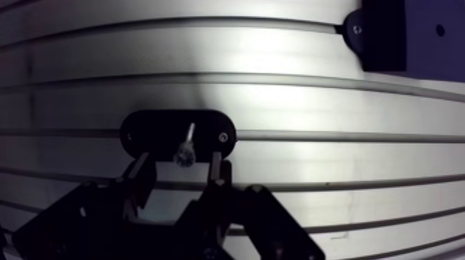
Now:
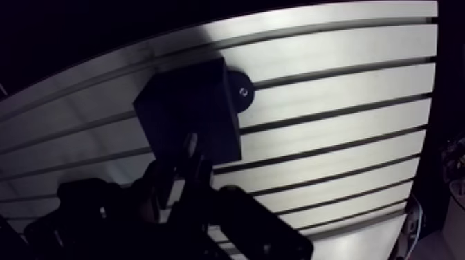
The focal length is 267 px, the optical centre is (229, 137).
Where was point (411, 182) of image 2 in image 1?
out of view
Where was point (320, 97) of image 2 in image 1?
out of view
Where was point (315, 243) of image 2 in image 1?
out of view
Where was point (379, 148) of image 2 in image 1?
out of view
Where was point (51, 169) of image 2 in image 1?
[133, 81]
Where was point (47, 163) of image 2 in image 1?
[136, 66]
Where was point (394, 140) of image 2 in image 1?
out of view
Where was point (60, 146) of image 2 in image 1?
[184, 40]
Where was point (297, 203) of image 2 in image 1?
[432, 206]
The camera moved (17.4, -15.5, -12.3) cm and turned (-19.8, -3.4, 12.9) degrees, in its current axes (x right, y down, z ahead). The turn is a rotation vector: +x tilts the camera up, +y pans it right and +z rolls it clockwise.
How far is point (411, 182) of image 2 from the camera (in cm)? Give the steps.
Match in image 1: out of view, so can't triangulate
Estimated depth: about 35.5 cm
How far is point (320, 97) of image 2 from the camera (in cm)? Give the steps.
Match in image 1: out of view, so can't triangulate
Estimated depth: about 27.5 cm
